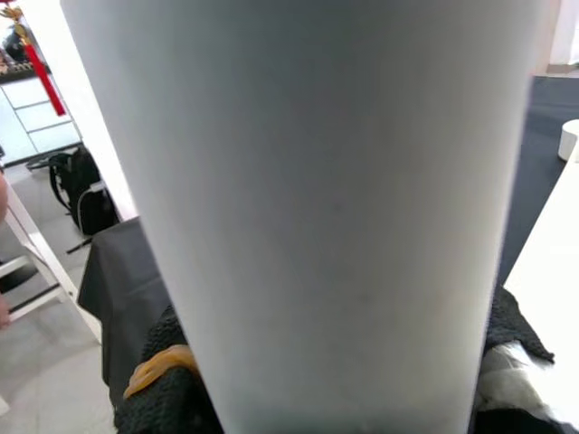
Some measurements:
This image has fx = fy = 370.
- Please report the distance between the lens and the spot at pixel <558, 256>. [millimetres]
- 222 millimetres or so.
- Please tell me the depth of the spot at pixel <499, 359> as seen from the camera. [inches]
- Around 2.4 inches.
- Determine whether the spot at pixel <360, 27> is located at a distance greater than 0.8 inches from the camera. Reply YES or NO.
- YES
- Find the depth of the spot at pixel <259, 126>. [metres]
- It's 0.038 metres away.
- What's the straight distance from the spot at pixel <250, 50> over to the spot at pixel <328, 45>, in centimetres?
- I'd say 0.8 centimetres.
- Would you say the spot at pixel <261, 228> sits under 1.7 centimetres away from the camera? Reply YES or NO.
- NO
